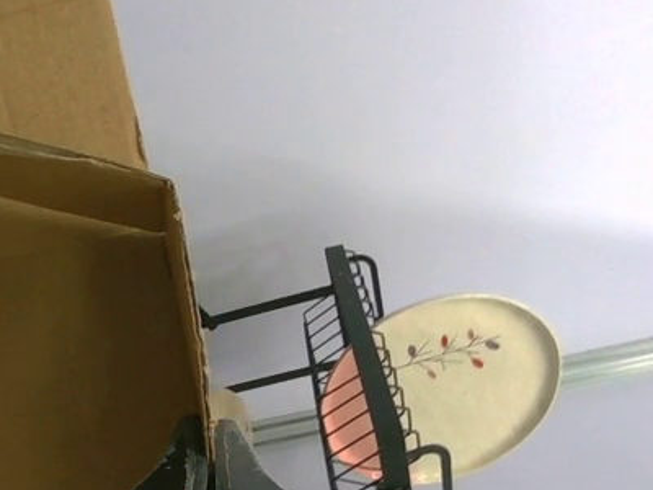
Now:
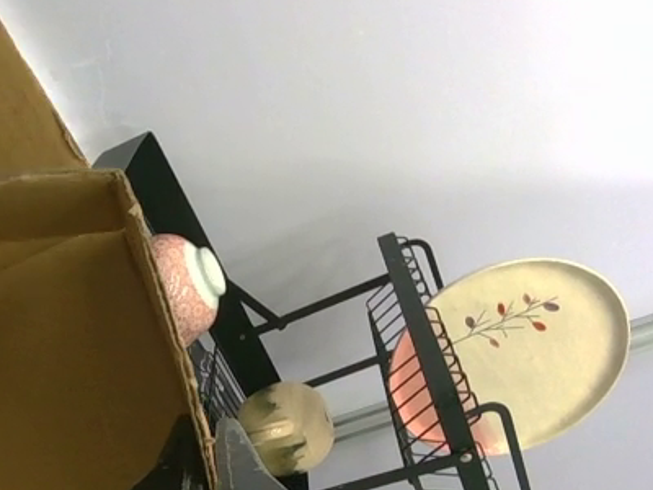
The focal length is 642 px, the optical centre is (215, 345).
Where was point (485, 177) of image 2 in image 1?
[437, 201]
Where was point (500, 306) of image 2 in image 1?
[444, 338]
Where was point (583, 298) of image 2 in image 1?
[523, 340]
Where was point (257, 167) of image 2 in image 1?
[208, 155]
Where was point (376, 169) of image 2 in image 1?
[331, 176]
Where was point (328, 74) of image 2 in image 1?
[298, 68]
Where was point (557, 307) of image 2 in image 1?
[497, 346]
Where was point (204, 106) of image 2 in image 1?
[161, 80]
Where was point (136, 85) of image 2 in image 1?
hidden
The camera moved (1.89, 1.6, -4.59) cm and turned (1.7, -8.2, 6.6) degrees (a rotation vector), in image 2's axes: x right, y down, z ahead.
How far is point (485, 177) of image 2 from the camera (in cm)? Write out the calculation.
Match in image 1: (437, 201)
Lens distortion: small
Corrected for the turn = (437, 201) rotated by (-1.7, 8.2, -6.6) degrees = (525, 181)
Parallax in x = 525 - 485 = 40 px
Pixels from centre = 525 - 215 = 310 px
Depth = (focal length × move right - pixels from centre × move ahead) / parallax = (642 × 1.89 - 310 × (-4.59)) / 40 = (1213.38 - (-1422.9)) / 40 = 2636.28 / 40 = 65.9 cm
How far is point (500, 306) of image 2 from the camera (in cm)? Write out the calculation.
Match in image 1: (444, 338)
Lens distortion: small
Corrected for the turn = (444, 338) rotated by (-1.7, 8.2, -6.6) degrees = (552, 324)
Parallax in x = 552 - 500 = 52 px
Pixels from centre = 552 - 215 = 337 px
Depth = (focal length × move right - pixels from centre × move ahead) / parallax = (642 × 1.89 - 337 × (-4.59)) / 52 = (1213.38 - (-1546.83)) / 52 = 2760.21 / 52 = 53.1 cm
